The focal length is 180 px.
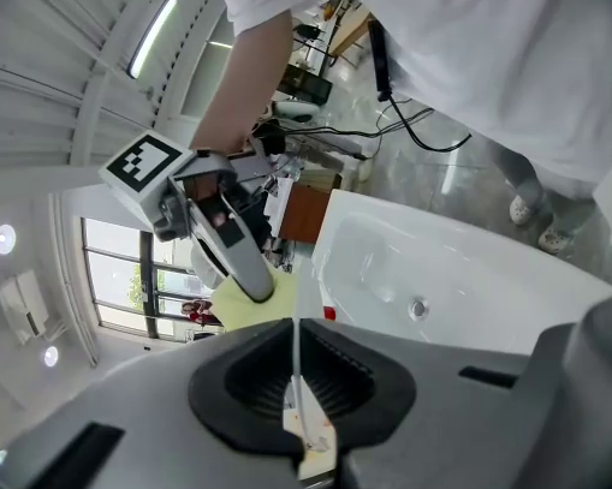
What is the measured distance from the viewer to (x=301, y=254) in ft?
6.547

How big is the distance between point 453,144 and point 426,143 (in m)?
0.218

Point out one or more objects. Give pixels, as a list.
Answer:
- thin white plate [296,347]

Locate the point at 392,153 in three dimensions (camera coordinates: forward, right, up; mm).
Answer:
(1373, 753, 772)

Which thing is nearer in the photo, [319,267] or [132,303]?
[319,267]

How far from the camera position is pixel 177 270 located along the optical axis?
3.717 m

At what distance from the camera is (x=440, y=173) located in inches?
39.67

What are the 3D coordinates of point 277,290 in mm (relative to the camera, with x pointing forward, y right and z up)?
(154, -25, -40)

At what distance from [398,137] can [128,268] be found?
5574mm

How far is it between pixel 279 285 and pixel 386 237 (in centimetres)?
36.5

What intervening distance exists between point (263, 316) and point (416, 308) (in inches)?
16.22

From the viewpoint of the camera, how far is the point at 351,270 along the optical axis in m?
0.546

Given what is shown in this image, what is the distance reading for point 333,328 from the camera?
94 millimetres

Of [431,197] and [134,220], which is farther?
[134,220]

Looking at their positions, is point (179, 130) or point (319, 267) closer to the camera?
point (319, 267)

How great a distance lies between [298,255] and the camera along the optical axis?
203.9 cm

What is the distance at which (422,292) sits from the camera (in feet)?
1.282

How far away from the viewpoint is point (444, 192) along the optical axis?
988 millimetres
